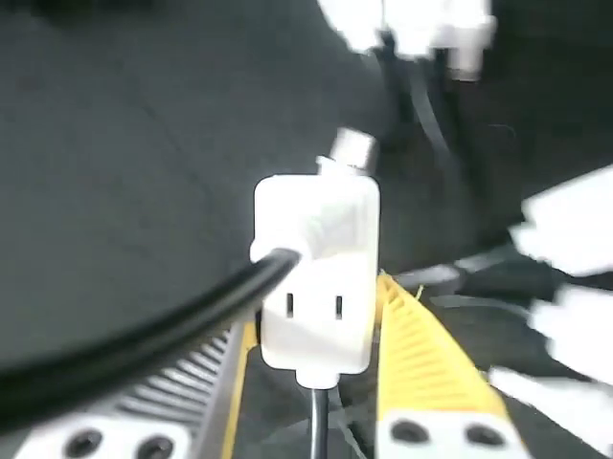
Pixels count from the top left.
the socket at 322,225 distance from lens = 0.113m.
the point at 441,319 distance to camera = 0.192m.
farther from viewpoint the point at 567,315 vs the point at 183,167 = The point at 183,167.
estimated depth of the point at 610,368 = 0.150m.
